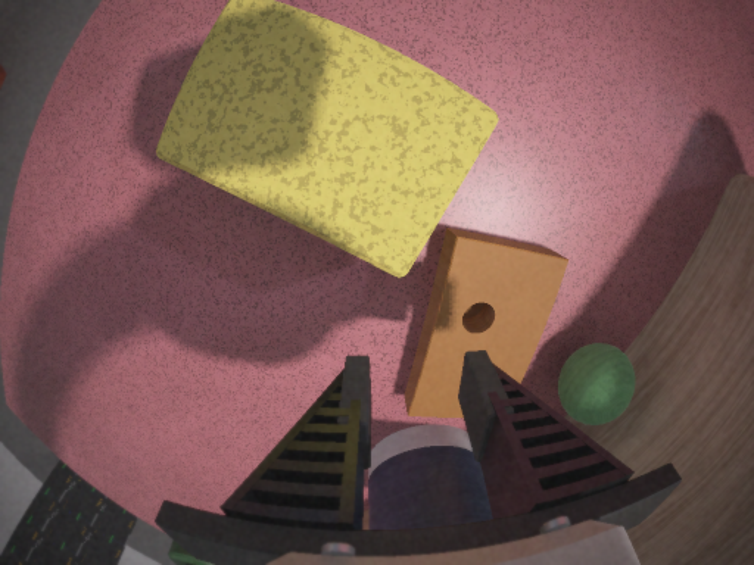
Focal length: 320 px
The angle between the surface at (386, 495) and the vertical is 0°.
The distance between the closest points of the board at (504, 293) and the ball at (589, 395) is 2 cm.
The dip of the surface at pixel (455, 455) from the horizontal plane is 90°.
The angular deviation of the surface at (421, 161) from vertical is 90°.
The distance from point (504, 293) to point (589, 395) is 6 cm.
